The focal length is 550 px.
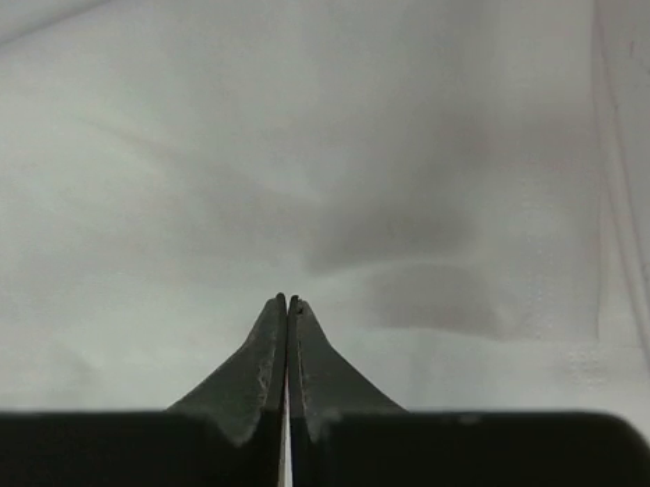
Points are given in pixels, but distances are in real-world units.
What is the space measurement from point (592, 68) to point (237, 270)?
0.404 ft

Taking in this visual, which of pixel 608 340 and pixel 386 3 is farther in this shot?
pixel 608 340

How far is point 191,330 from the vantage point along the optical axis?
201 millimetres

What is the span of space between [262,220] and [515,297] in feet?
0.28

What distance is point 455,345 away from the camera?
0.18m

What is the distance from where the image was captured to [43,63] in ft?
0.56

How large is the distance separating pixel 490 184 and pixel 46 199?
0.500 feet

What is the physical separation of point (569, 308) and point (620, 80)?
0.07 meters

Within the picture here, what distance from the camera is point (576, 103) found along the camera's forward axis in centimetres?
15.1

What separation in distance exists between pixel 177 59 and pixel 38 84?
5.2 cm

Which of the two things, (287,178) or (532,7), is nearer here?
(532,7)

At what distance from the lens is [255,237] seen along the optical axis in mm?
183

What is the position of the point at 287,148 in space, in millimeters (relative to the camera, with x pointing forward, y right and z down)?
(169, -12, -30)

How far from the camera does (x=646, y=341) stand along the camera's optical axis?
173 millimetres

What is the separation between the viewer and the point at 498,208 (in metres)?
0.17

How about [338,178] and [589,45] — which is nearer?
[589,45]

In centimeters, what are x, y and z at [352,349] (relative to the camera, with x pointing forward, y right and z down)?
(19.2, 1.0, 3.7)

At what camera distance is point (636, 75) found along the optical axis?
146 mm

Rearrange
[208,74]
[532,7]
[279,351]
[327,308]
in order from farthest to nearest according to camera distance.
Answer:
[327,308] > [208,74] > [532,7] > [279,351]

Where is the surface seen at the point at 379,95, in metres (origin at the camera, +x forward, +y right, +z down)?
(0.159, 0.016, -0.043)

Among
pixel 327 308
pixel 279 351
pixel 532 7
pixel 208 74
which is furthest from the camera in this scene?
pixel 327 308

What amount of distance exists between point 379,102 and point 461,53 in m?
0.03

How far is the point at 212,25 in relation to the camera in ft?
0.52
